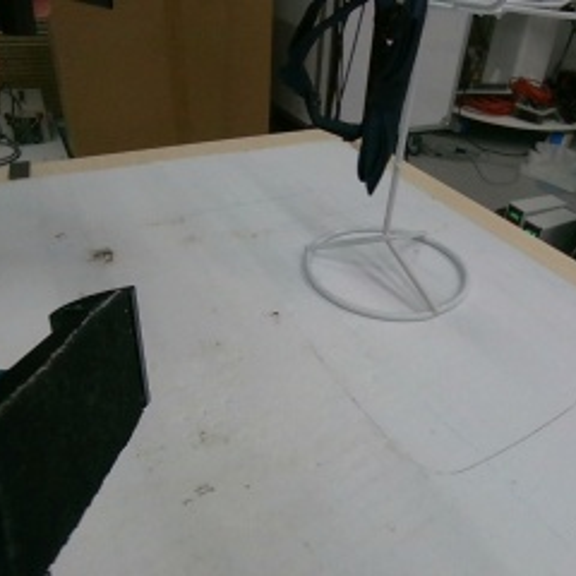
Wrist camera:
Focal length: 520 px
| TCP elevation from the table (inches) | 6 |
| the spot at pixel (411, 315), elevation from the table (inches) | 0 |
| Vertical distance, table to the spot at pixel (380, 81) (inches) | 6 |
